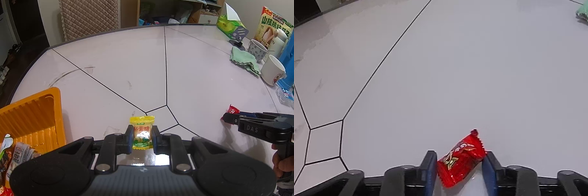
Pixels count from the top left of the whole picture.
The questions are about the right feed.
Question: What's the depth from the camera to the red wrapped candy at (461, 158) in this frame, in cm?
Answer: About 15.4 centimeters from the camera.

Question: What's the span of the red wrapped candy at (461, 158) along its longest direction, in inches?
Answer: Probably 1.5 inches.

